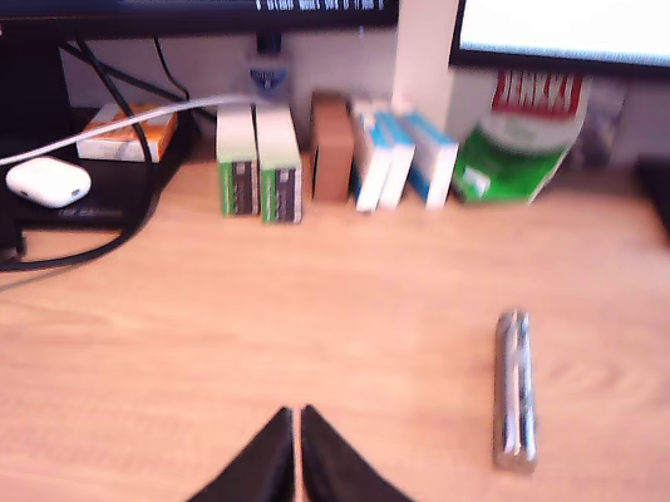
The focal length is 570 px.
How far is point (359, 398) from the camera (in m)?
0.292
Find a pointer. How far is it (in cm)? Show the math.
Pixel: (515, 392)
Edges: (494, 391), (533, 391)
Apparent size = 533 - 494 = 39 px
True size: about 1.8 cm
Depth = focal length * true size / apparent size = 570 * 1.8 / 39 = 26.3 cm
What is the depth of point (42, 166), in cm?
44.7
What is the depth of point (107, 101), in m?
0.615
